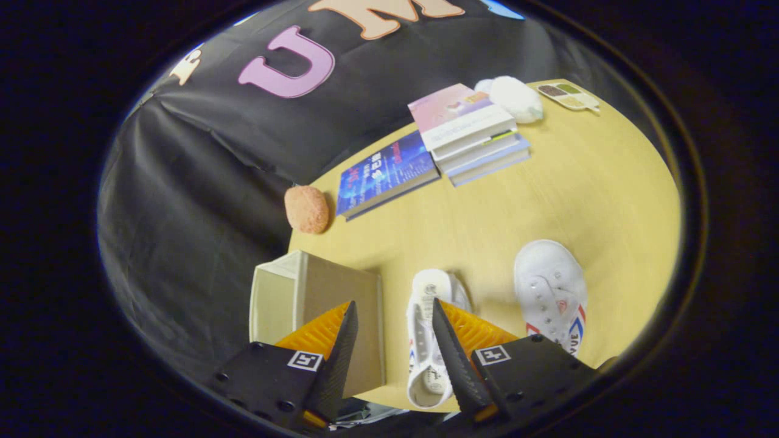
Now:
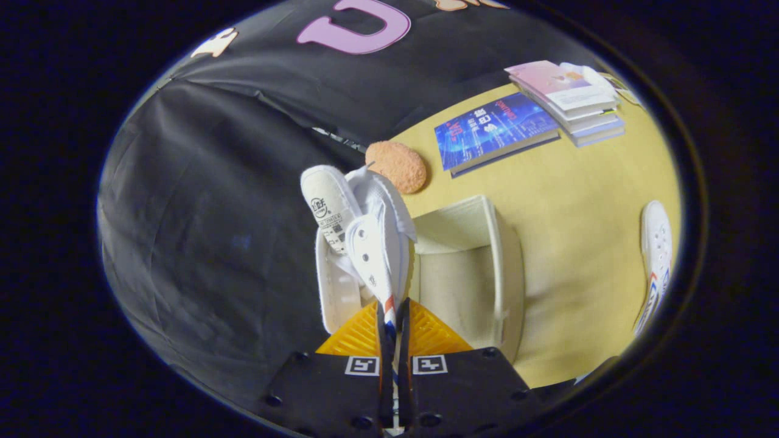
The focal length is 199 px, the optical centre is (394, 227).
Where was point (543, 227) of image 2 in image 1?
[401, 267]
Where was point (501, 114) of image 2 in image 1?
[390, 158]
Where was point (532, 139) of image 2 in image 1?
[407, 184]
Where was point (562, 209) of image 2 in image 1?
[420, 252]
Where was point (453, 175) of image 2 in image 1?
[346, 219]
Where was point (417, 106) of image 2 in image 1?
[340, 147]
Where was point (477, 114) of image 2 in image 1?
[373, 159]
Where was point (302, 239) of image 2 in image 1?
[238, 266]
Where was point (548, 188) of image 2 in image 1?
[412, 231]
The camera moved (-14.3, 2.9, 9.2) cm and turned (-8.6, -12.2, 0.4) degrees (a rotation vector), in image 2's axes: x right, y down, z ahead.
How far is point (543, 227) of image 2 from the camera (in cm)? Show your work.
Match in image 1: (401, 267)
Lens distortion: too large to triangulate
Depth ≈ 24.2 cm
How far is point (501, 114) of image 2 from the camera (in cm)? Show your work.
Match in image 1: (390, 158)
Lens distortion: too large to triangulate
Depth ≈ 30.9 cm
